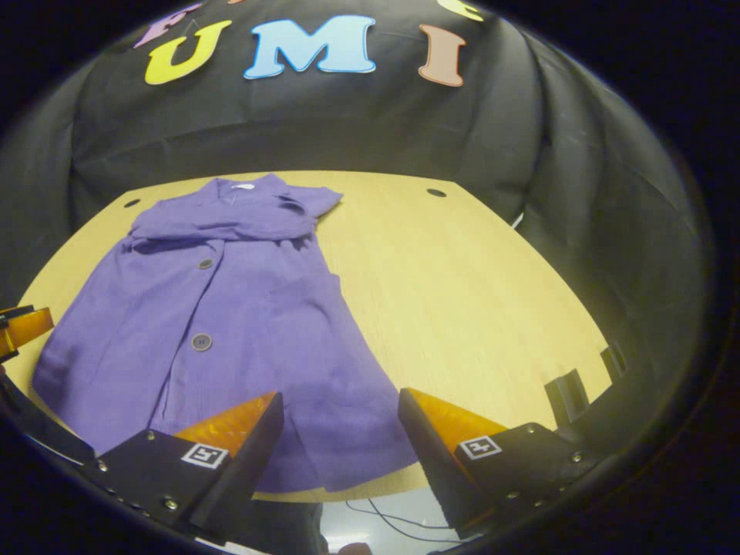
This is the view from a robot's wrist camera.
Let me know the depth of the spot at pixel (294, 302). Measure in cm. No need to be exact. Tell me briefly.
In this image, the depth of the spot at pixel (294, 302) is roughly 23 cm.

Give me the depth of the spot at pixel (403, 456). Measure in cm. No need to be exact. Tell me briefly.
The distance from the camera to the spot at pixel (403, 456) is 14 cm.

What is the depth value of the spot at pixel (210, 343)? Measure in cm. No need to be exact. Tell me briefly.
The spot at pixel (210, 343) sits 19 cm from the camera.

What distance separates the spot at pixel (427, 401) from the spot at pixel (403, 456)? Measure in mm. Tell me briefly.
The distance from the spot at pixel (427, 401) to the spot at pixel (403, 456) is 71 mm.

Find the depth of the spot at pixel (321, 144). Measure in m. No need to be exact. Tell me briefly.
In camera coordinates, the spot at pixel (321, 144) has a depth of 0.60 m.

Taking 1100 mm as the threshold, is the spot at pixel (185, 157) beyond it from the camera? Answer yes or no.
No

